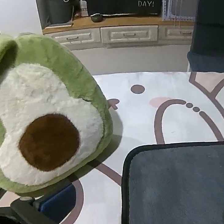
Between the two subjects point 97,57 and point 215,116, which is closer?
point 215,116

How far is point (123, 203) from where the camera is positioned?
251mm

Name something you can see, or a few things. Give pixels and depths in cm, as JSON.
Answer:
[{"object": "cartoon-print tablecloth", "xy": [214, 97], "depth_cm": 37.8}]

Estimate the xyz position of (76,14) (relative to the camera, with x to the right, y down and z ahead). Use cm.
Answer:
(-35.9, -90.6, 200.3)

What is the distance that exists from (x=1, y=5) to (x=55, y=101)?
6.454ft

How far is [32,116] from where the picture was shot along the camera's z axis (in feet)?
0.791

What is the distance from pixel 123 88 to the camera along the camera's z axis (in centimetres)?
41.2

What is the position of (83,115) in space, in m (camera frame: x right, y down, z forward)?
(-0.033, 0.004, 0.265)

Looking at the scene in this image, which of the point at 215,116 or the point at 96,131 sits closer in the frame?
the point at 96,131

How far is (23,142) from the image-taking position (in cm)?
23.9

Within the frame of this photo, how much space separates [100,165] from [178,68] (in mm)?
1564

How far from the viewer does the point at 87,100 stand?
26.9cm

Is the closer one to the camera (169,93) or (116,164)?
(116,164)

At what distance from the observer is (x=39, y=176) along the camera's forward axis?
9.93 inches

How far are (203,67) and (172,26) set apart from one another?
3.283ft

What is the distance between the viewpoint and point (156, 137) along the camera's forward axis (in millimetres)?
330

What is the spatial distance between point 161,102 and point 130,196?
0.179 m

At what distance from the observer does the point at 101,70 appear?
5.849 feet
